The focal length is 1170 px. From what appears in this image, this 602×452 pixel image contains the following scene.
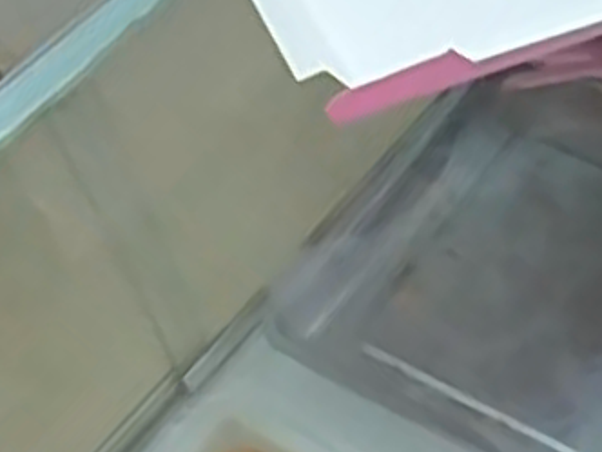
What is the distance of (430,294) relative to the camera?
1.00 m

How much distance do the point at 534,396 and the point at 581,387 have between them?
0.04m

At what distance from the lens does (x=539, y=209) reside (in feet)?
3.39

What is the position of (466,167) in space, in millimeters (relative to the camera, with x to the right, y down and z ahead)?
(152, -54, 1079)

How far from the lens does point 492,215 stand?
1039 millimetres

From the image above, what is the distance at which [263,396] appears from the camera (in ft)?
3.07

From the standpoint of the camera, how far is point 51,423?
187.6 cm

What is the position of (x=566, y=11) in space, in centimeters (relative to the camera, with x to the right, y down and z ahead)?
(16.5, -13.5, 72.8)

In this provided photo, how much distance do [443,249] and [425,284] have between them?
40mm

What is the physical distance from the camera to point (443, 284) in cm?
100.8

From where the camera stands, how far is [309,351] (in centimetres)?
94.3

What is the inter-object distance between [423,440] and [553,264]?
215 mm

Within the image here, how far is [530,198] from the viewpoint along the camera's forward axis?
1.04 m

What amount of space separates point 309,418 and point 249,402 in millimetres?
49

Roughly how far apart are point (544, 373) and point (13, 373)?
44.14 inches

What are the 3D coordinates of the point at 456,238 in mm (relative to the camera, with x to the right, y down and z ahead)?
(136, 11, 1035)

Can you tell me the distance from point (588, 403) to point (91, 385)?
1.11 meters

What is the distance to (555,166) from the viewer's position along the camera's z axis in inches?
42.09
